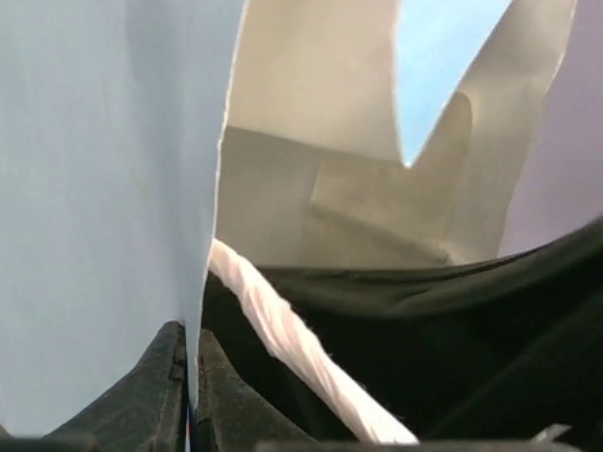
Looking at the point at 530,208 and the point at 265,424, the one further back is the point at 530,208.
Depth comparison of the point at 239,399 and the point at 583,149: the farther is the point at 583,149.
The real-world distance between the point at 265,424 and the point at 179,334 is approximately 5.1 centimeters.
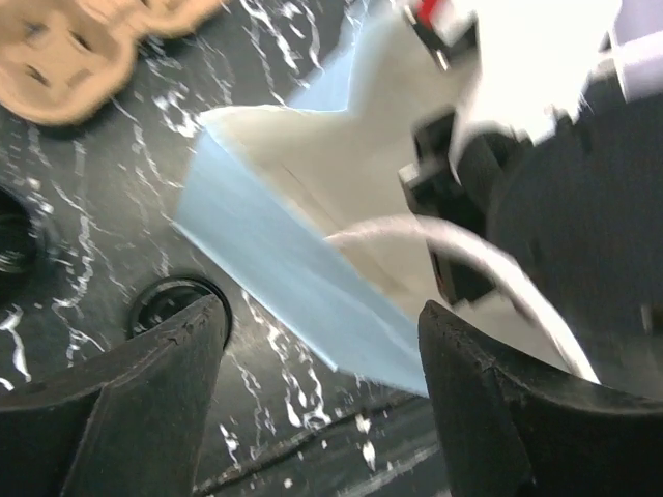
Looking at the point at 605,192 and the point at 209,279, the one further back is the point at 209,279.
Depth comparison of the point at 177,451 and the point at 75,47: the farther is the point at 75,47.
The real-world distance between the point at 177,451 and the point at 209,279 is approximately 31.8 centimeters.
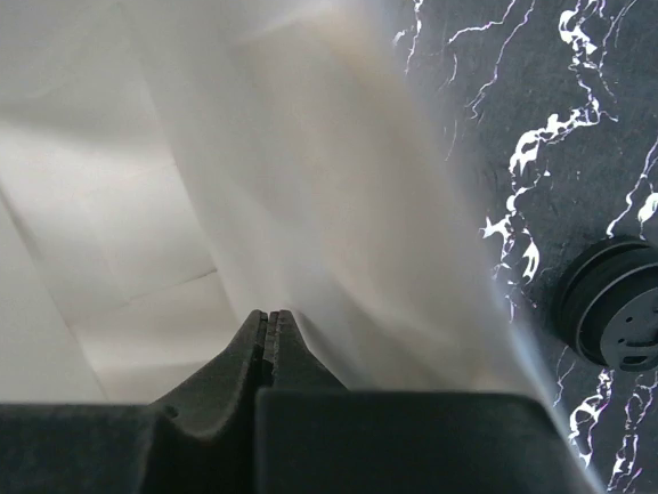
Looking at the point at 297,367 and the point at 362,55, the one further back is the point at 362,55.
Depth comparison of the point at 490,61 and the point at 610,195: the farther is the point at 610,195.
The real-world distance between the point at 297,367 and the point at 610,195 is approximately 31.6 centimeters.
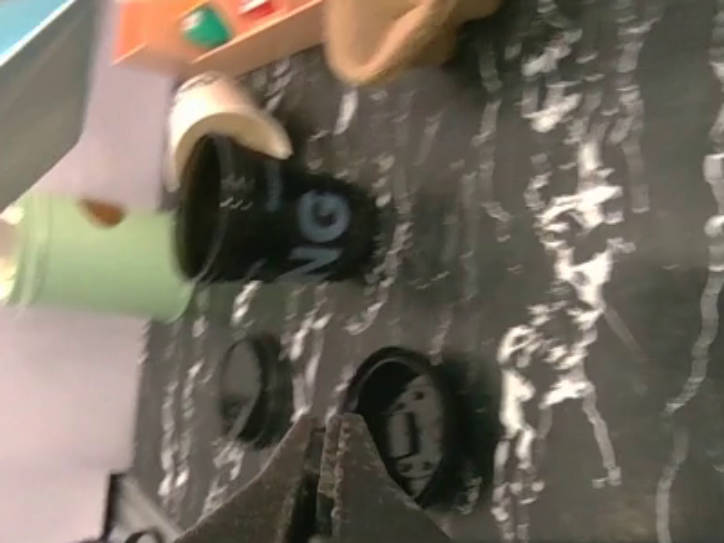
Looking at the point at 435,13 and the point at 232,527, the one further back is the point at 435,13.
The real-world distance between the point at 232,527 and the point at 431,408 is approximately 32.8 centimeters.
